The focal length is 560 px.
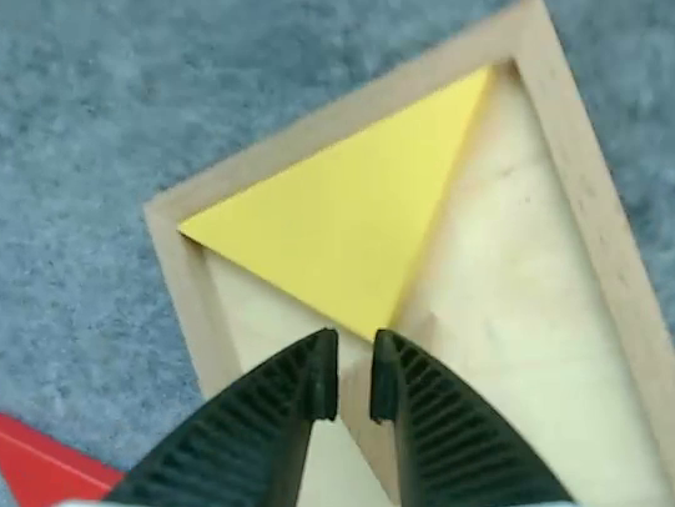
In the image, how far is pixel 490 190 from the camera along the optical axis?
12.9 cm

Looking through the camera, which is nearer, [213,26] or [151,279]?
[213,26]

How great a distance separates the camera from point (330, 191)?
139 millimetres

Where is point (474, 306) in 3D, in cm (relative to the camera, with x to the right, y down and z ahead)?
(3.3, 1.3, 13.3)

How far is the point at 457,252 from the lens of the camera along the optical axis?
13.3cm

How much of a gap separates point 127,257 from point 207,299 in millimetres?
37

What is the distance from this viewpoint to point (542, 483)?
8.1 cm

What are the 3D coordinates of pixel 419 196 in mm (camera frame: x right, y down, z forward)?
(19, -13, 128)

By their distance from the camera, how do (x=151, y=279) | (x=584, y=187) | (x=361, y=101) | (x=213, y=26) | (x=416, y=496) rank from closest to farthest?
1. (x=416, y=496)
2. (x=584, y=187)
3. (x=361, y=101)
4. (x=213, y=26)
5. (x=151, y=279)

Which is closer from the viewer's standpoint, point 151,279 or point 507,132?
point 507,132

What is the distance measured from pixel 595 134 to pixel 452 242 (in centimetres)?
4.0

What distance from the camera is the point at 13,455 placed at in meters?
0.20

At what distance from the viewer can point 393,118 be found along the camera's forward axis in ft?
0.43

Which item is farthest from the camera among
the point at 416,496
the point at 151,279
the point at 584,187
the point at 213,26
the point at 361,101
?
the point at 151,279

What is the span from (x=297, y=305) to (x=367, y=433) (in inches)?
1.53

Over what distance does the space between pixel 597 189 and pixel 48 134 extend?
173 mm

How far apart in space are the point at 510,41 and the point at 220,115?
0.276 ft

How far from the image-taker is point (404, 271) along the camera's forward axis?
0.13m

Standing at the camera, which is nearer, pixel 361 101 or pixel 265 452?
pixel 265 452

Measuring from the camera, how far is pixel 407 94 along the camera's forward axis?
0.13 meters

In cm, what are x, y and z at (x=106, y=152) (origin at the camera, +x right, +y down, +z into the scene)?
(-7.3, -3.2, 18.4)

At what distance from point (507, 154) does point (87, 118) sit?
0.13 m

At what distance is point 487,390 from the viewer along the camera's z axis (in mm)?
133
